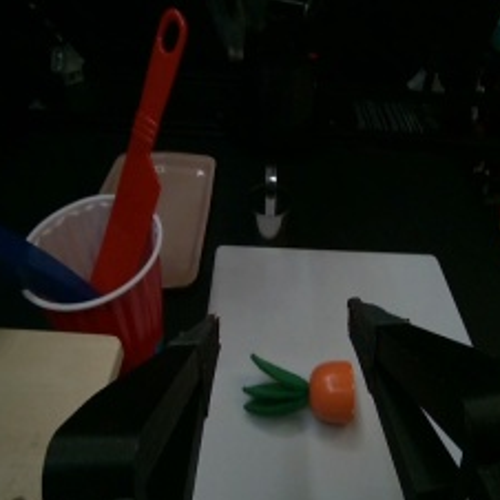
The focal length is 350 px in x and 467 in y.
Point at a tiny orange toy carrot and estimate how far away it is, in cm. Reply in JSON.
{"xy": [330, 390], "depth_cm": 28.1}
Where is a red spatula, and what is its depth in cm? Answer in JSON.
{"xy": [127, 231], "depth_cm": 27.9}
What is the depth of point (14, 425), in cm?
17.3
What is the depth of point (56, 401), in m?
0.18
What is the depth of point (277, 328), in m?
0.36
